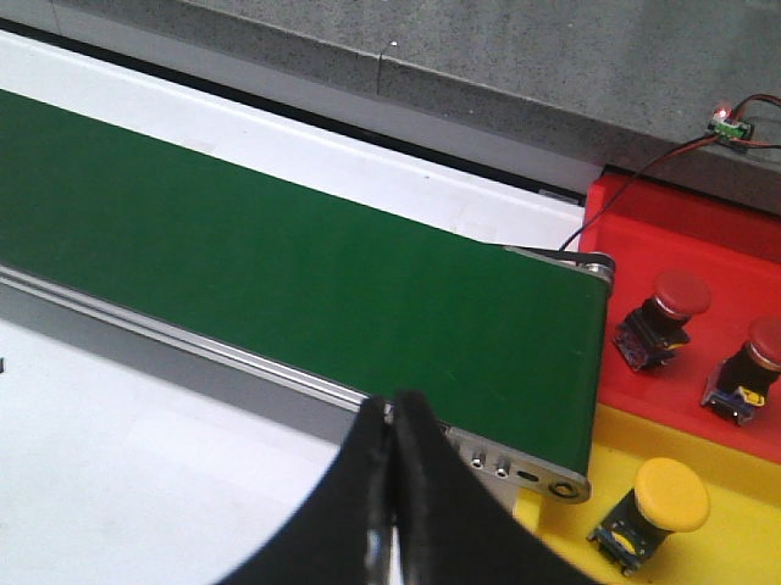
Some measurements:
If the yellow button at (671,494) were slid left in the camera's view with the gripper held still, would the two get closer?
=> Yes.
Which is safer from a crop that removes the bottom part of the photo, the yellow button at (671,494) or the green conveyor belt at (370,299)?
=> The green conveyor belt.
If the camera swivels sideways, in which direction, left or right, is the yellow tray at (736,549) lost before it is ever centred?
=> Left.
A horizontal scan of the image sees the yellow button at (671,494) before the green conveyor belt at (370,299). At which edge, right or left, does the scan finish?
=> Left.
